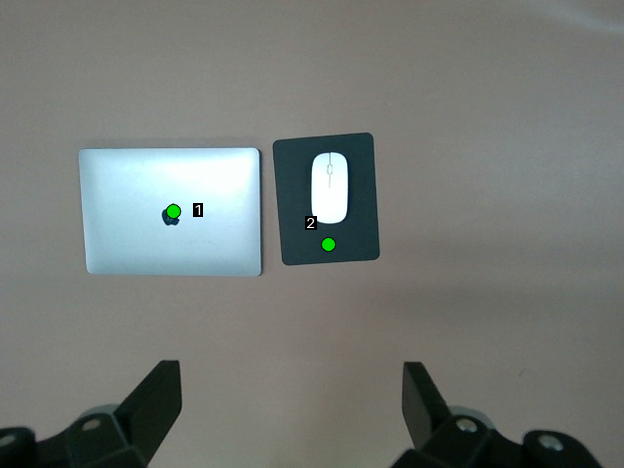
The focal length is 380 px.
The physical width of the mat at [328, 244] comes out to 162 millimeters.
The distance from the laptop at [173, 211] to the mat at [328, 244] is 265 millimeters.
